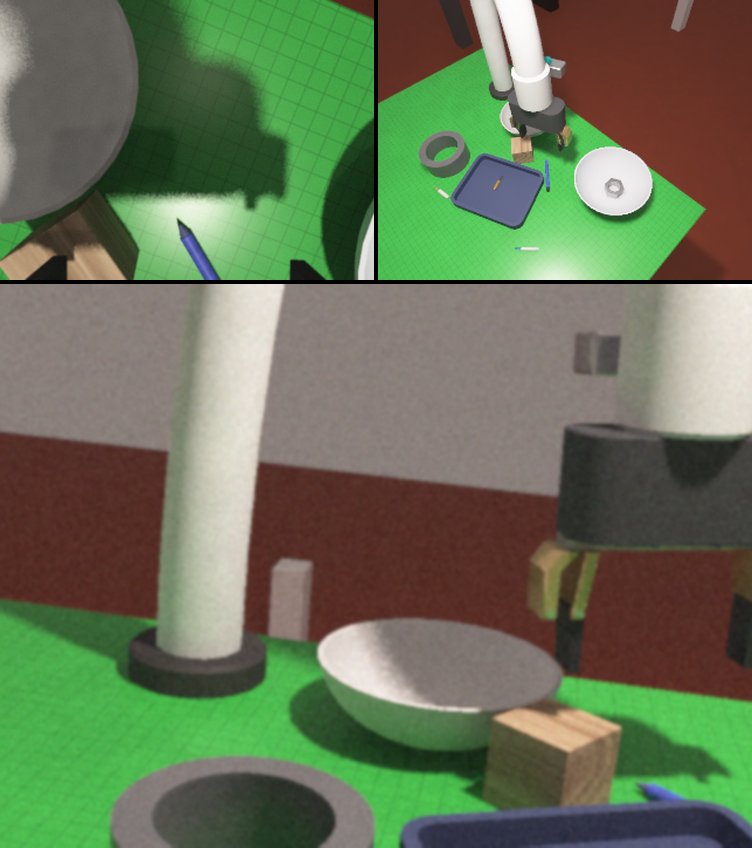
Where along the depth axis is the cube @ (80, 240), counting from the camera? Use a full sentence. From the lens, the cube @ (80, 240) is about 0.172 metres away.
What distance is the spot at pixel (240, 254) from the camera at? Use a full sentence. Relative to the camera, the spot at pixel (240, 254) sits at a depth of 0.226 metres.
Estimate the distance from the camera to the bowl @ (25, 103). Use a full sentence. The image puts the bowl @ (25, 103) at a depth of 0.207 metres.
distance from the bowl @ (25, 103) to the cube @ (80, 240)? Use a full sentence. Between the bowl @ (25, 103) and the cube @ (80, 240), the distance is 0.091 metres.
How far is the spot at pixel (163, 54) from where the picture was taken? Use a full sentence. In this image, the depth of the spot at pixel (163, 54) is roughly 0.213 metres.
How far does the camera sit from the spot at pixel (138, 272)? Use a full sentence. The distance between the lens and the spot at pixel (138, 272) is 0.224 metres.
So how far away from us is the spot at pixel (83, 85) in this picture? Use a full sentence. The estimated depth of the spot at pixel (83, 85) from the camera is 0.208 metres.
